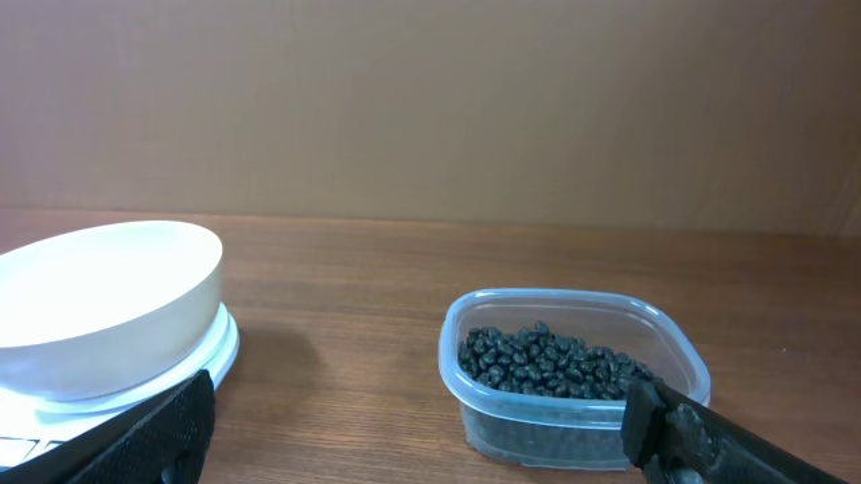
Q: right of the claw: the white bowl near (112, 287)? Write 1 for yes and 0 for no.
A: 0
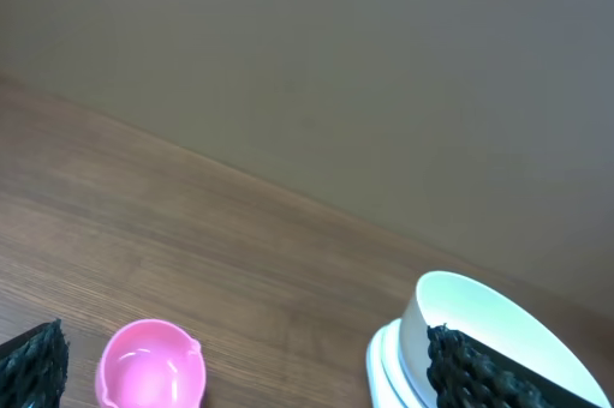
Q: right of the claw: the white bowl near (454, 303)? Write 1 for yes and 0 for no.
A: 1
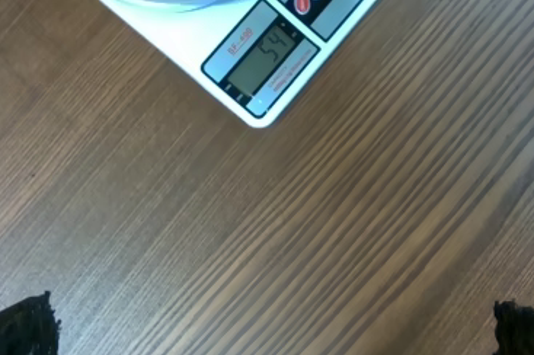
Q: right of the claw: the scale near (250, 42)? Write 1 for yes and 0 for no.
A: 0
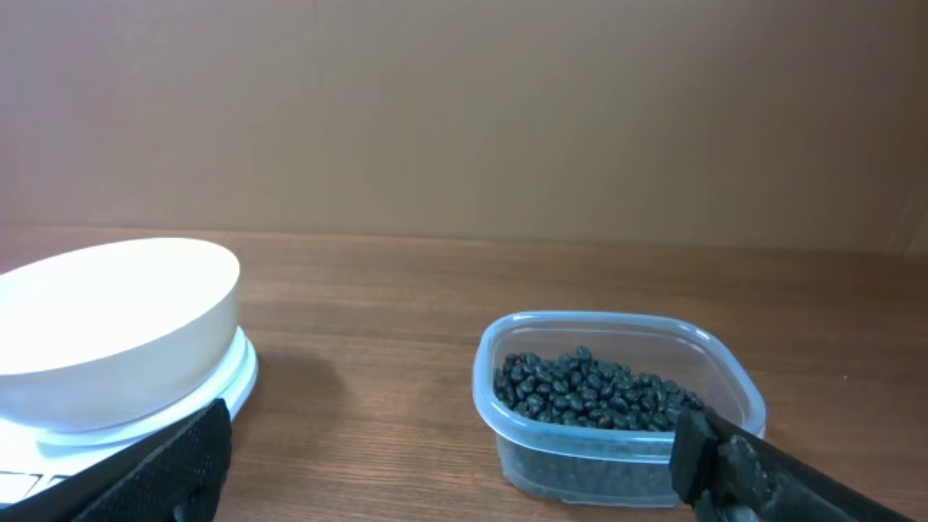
Q: right of the claw: the white bowl near (118, 311)? Write 1 for yes and 0 for no.
A: 0
